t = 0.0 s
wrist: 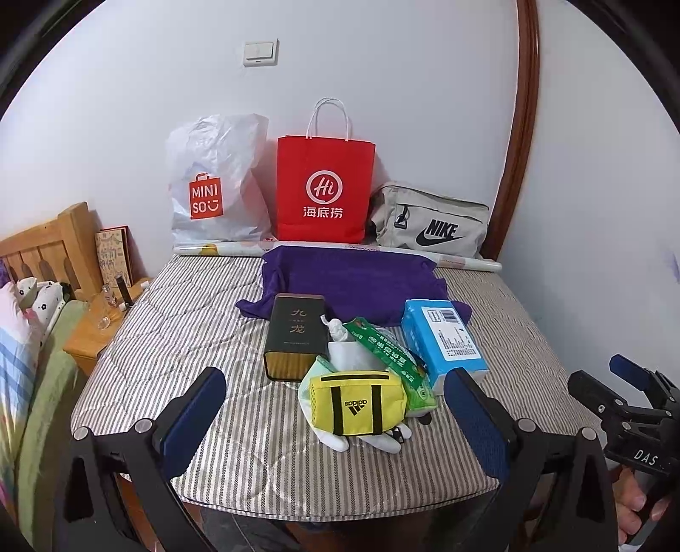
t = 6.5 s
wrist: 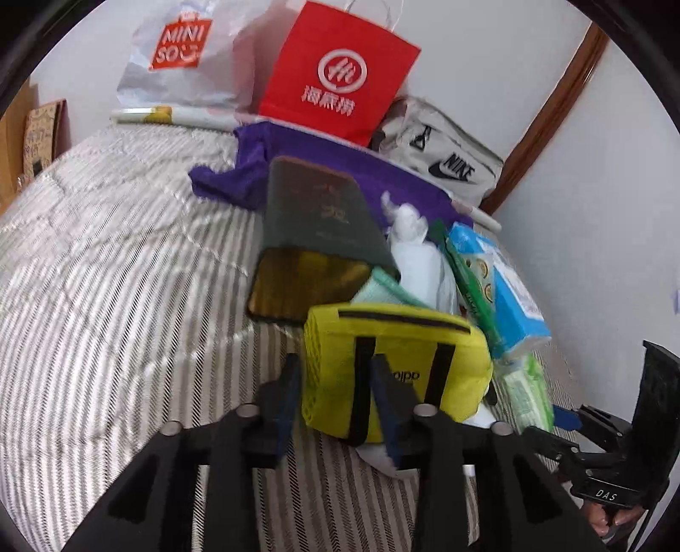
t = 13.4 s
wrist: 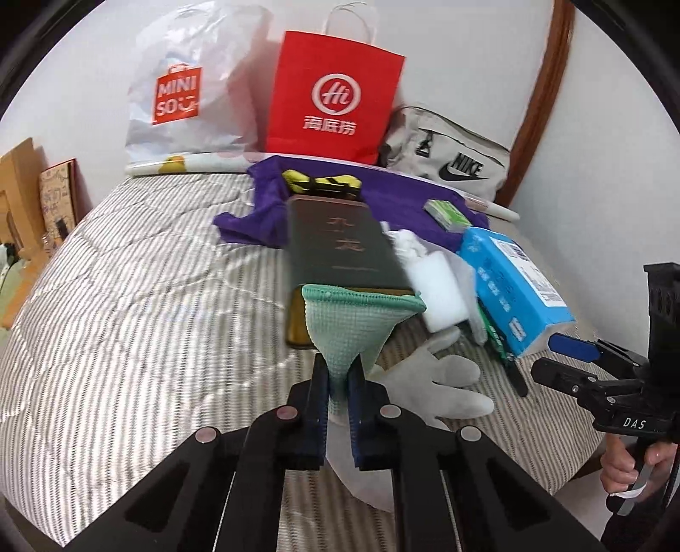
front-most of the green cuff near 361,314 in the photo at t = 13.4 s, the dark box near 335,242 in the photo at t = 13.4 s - the green cuff
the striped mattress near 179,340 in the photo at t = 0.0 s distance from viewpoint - 36.9 centimetres
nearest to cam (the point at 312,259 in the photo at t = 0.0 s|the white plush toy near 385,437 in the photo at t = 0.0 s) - the white plush toy near 385,437 in the photo at t = 0.0 s
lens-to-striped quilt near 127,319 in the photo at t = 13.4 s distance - 15.9 centimetres
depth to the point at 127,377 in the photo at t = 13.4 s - 13.0 centimetres
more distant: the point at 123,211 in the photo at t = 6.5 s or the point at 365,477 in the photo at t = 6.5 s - the point at 123,211 in the photo at t = 6.5 s
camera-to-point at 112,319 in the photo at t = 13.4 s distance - 15.4 centimetres
